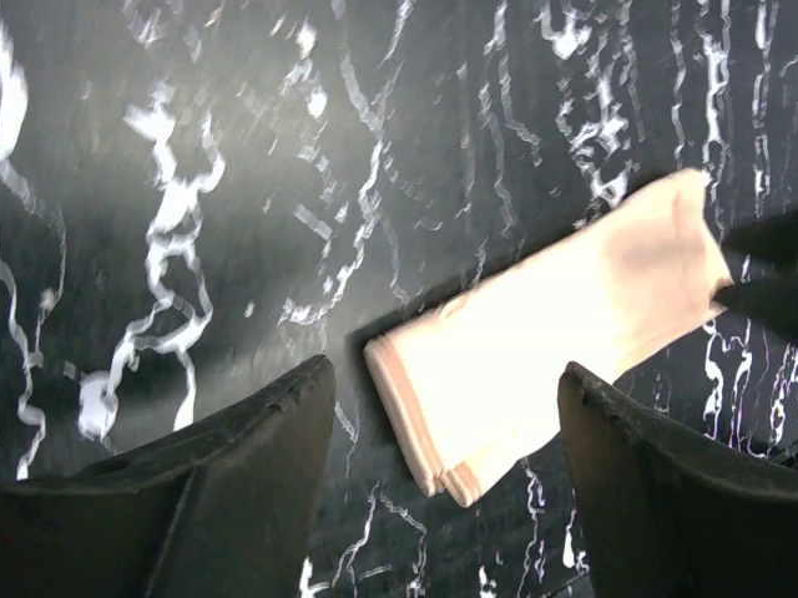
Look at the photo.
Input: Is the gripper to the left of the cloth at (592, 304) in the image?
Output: Yes.
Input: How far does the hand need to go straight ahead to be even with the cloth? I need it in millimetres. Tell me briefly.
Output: Around 102 mm forward.
